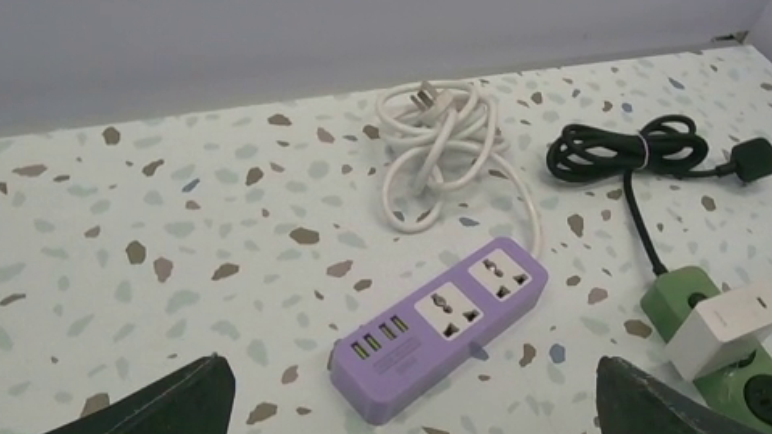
Q: Want the white plug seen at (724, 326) farther from the image centre? Push it from which side, right or left?
A: Left
Q: If the white plug slid a bit leftward in the camera's view, would the room between it and the gripper become smaller or larger?
A: Smaller
